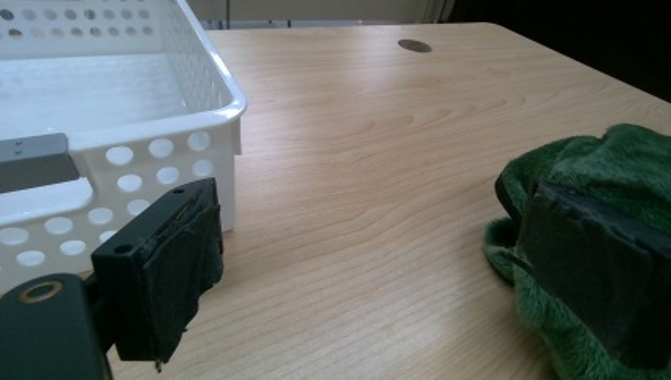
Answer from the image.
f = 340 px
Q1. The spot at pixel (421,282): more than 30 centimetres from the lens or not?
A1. No

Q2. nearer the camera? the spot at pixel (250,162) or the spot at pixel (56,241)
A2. The spot at pixel (56,241)

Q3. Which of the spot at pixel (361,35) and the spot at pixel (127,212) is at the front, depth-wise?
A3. The spot at pixel (127,212)

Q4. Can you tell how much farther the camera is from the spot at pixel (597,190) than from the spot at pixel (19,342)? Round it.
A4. 10 centimetres

